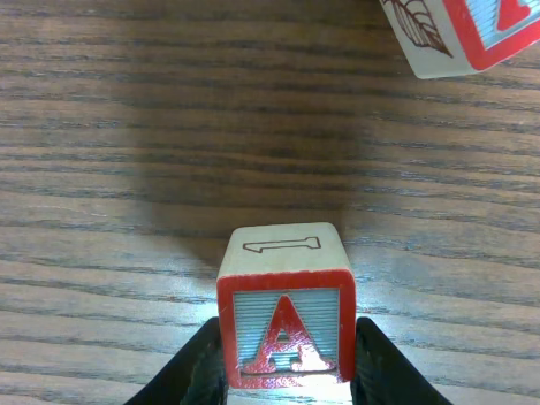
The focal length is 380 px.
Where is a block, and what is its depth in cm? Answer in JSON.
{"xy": [284, 280], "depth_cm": 8.0}
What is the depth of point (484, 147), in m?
0.102
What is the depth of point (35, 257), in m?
0.110
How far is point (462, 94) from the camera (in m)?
0.098
